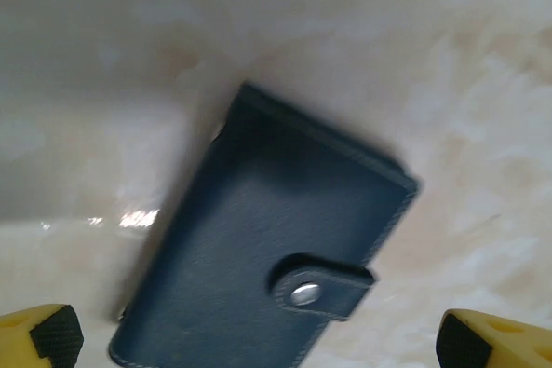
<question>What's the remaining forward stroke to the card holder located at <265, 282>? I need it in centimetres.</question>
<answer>3.1</answer>
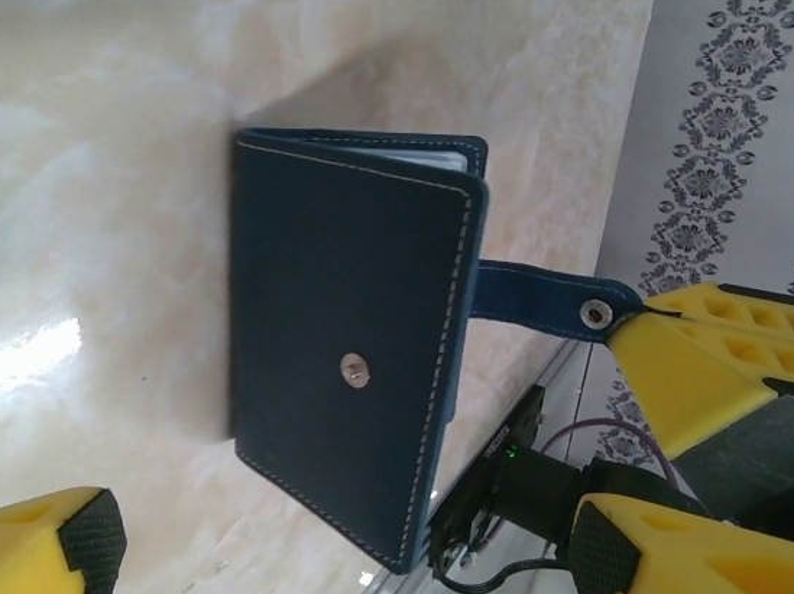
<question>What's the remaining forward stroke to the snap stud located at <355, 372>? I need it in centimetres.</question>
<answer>5.3</answer>
